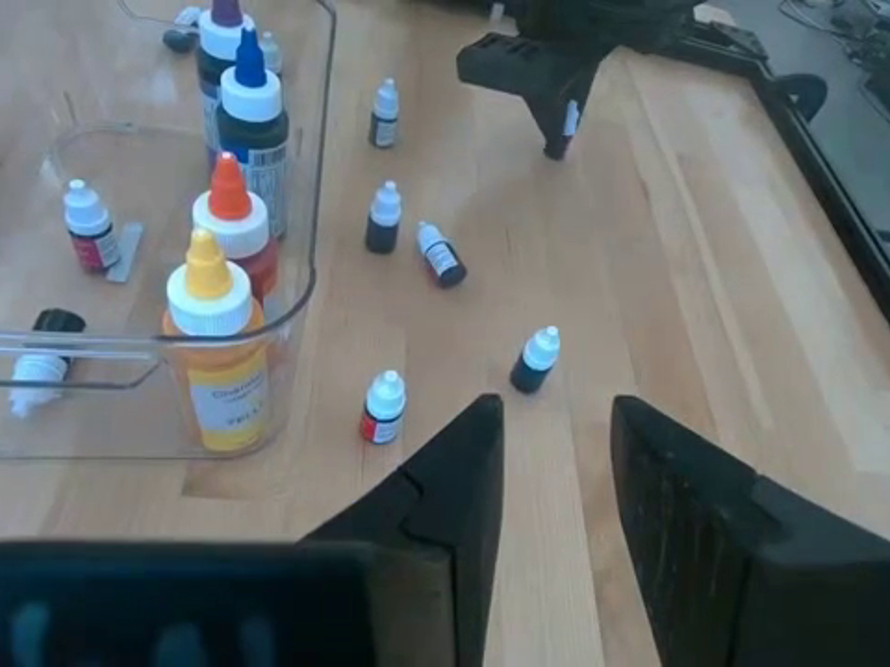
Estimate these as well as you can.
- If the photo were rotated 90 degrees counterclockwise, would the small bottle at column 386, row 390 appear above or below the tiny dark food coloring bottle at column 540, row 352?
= below
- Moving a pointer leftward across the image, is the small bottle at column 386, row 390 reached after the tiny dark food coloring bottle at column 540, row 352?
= yes
